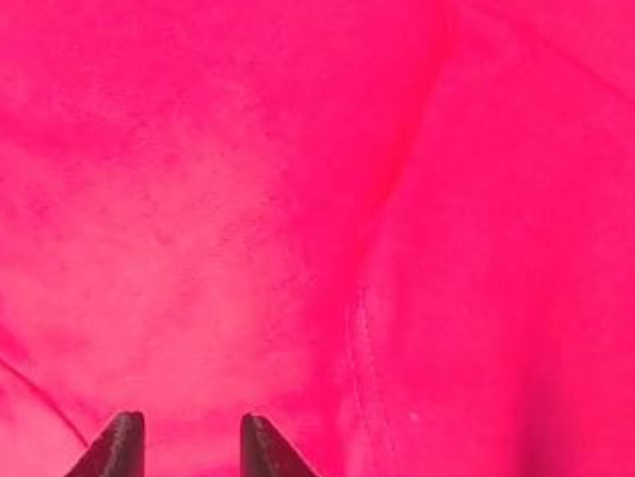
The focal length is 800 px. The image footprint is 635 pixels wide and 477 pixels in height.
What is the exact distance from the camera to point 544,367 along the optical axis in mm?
231

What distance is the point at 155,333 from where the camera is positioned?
0.792ft

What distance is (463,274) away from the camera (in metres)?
0.227

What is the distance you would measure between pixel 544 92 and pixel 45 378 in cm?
16.7

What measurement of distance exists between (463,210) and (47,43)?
0.412 feet

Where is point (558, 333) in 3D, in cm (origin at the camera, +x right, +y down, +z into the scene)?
(6.6, 2.7, 22.9)

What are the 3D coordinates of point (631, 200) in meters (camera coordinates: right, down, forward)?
(0.080, -0.009, 0.222)

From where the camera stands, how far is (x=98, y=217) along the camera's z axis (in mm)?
236

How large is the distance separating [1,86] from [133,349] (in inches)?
3.47

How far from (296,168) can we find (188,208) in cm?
3.4

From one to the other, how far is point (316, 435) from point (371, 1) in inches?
4.91

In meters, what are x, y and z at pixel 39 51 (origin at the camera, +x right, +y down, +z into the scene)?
(-0.080, -0.054, 0.228)

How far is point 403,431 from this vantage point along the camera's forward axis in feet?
0.777

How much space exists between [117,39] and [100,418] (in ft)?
0.384

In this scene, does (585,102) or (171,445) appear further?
(171,445)

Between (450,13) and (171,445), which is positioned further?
(171,445)

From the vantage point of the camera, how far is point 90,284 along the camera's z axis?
0.787ft

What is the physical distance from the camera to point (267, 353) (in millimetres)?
241

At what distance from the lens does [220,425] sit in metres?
0.246

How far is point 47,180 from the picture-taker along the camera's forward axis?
0.769ft
